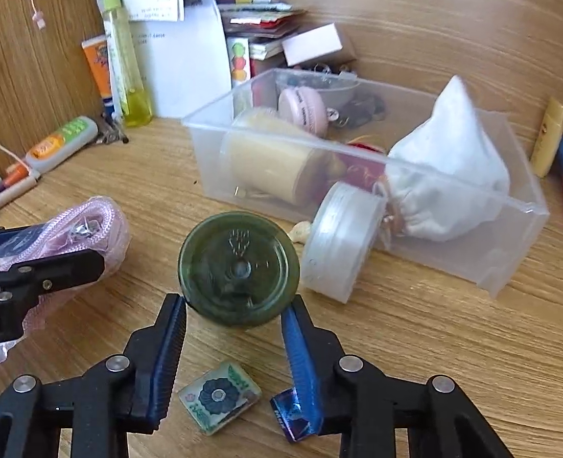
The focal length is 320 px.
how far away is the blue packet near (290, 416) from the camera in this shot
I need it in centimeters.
12.9 centimeters
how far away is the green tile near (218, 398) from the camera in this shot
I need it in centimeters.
13.0 centimeters
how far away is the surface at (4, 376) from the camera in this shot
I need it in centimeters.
12.7 centimeters
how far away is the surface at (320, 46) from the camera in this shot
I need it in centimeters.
31.4 centimeters
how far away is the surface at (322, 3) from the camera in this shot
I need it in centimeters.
33.5 centimeters
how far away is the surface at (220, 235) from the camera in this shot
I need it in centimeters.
11.3 centimeters
